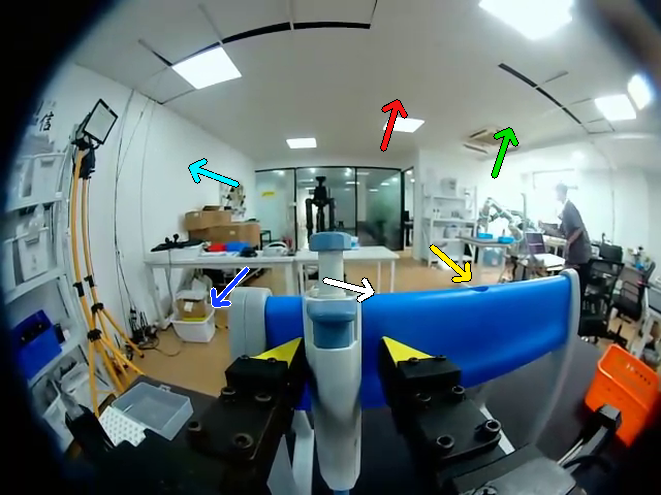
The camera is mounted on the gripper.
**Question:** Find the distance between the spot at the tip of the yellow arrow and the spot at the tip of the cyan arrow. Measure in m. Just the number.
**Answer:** 4.80

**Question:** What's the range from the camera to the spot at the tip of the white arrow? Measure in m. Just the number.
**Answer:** 2.97

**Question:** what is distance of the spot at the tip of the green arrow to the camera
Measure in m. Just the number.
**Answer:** 2.34

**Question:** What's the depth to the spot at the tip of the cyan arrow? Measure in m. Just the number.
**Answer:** 2.52

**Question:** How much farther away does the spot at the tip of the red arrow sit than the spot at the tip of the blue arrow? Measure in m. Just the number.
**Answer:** 0.40

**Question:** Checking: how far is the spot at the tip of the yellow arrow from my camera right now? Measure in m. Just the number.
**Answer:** 3.30

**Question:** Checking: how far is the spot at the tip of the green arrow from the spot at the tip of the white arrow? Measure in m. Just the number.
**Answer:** 3.56

